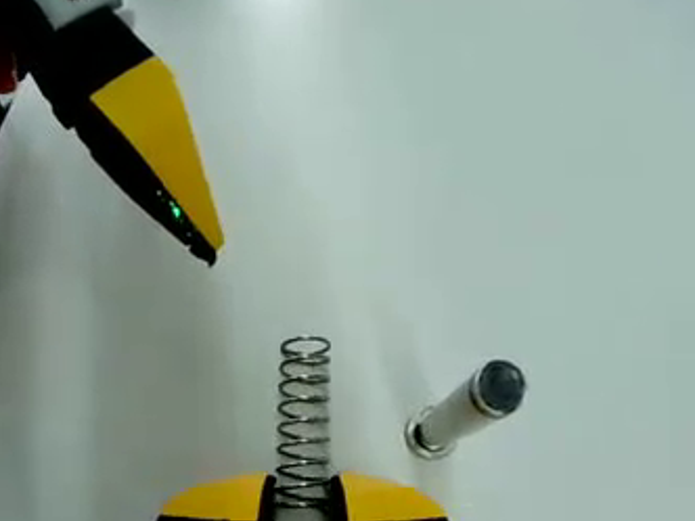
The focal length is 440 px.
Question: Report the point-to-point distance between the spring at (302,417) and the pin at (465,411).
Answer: Somewhere around 6.1 centimetres.

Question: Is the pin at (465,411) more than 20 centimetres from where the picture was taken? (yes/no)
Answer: No

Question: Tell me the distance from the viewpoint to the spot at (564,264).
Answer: That's 16.3 centimetres.

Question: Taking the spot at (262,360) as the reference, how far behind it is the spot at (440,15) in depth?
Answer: Something like 12.6 centimetres.

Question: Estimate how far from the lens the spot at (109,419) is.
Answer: The camera is 12.1 centimetres from the spot at (109,419).

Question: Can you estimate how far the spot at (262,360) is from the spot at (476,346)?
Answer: About 7.1 centimetres, straight-line.

